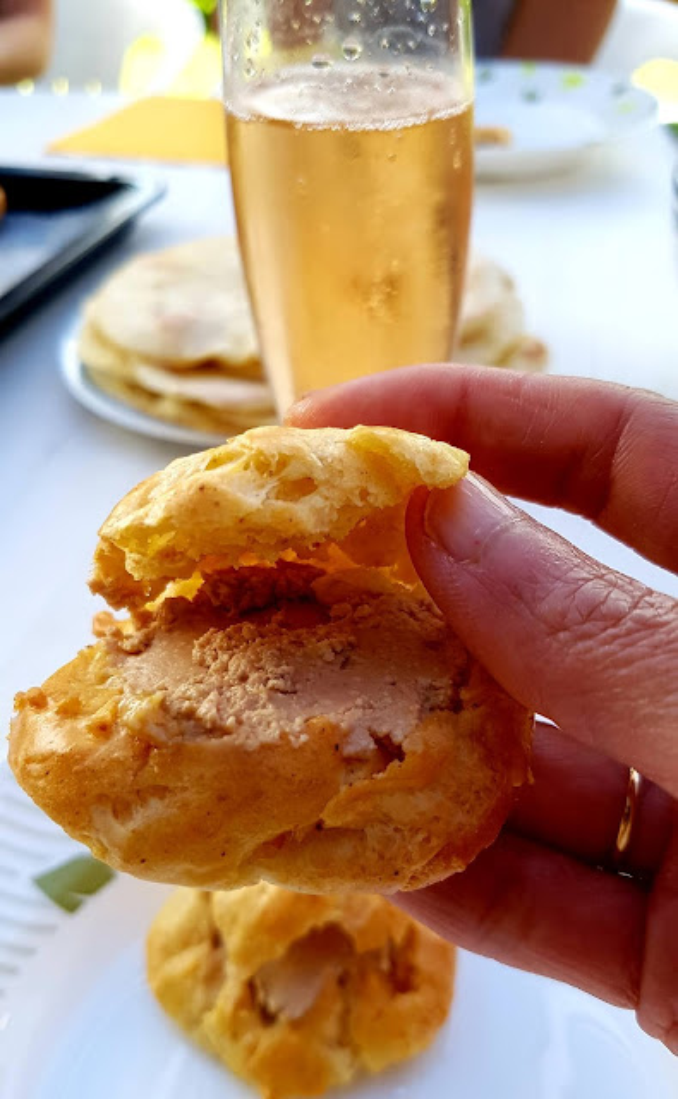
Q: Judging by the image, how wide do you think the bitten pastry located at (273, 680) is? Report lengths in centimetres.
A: approx. 5.3 centimetres
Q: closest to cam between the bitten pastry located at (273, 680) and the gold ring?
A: the bitten pastry
